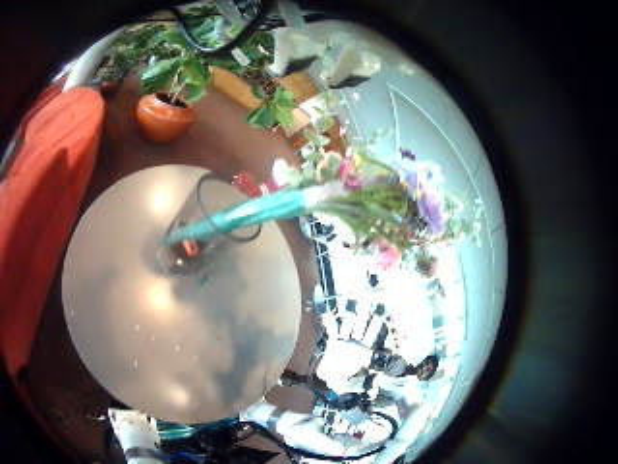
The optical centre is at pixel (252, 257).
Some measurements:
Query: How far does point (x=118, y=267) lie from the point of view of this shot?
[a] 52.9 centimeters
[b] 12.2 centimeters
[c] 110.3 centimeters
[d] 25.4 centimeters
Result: d
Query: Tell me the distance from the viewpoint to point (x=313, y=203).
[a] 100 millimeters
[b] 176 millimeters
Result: b
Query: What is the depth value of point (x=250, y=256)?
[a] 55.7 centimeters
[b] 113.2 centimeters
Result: a
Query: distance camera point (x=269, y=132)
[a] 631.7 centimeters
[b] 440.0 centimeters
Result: b
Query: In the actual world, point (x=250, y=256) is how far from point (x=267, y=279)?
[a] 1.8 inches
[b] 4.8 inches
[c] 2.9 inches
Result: b
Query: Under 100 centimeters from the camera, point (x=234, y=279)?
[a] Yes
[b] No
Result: a
